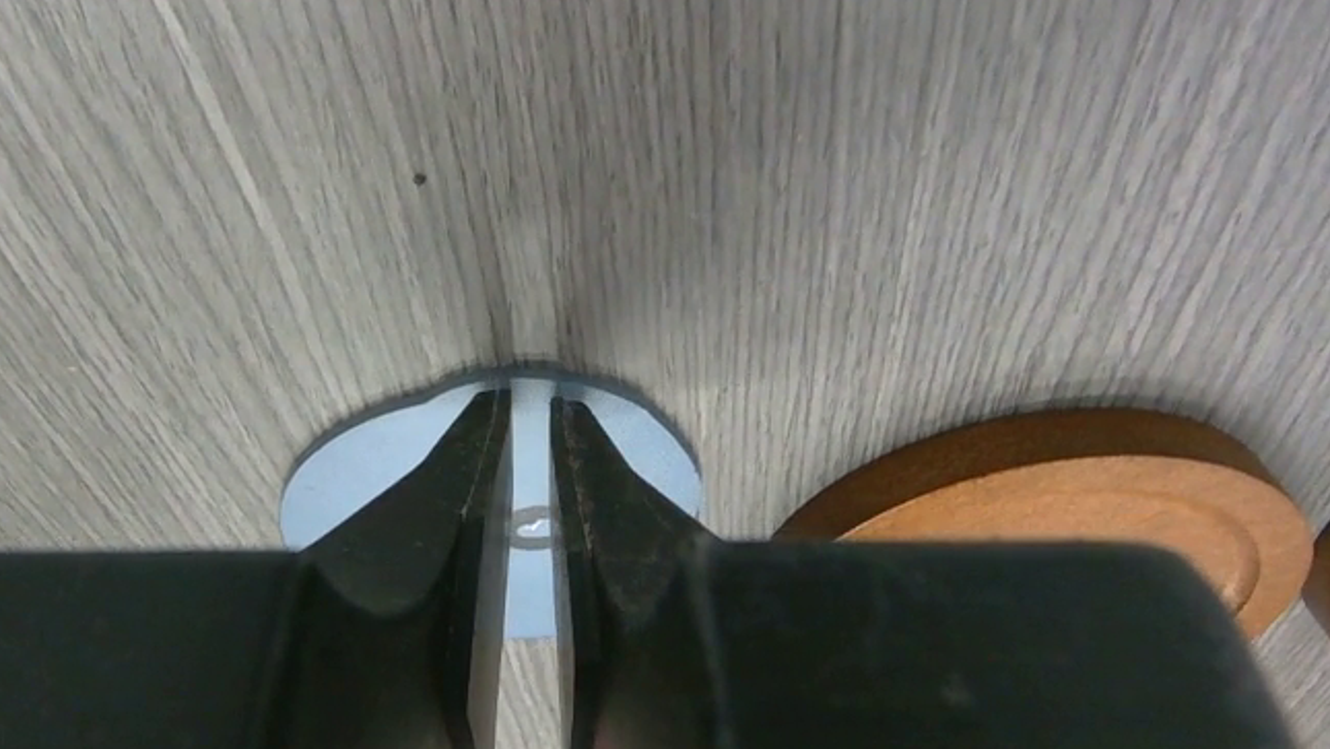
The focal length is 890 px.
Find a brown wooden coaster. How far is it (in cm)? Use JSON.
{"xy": [1141, 475], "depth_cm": 15.4}
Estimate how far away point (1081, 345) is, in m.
0.149
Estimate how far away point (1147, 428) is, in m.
0.156
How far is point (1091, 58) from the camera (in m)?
0.116
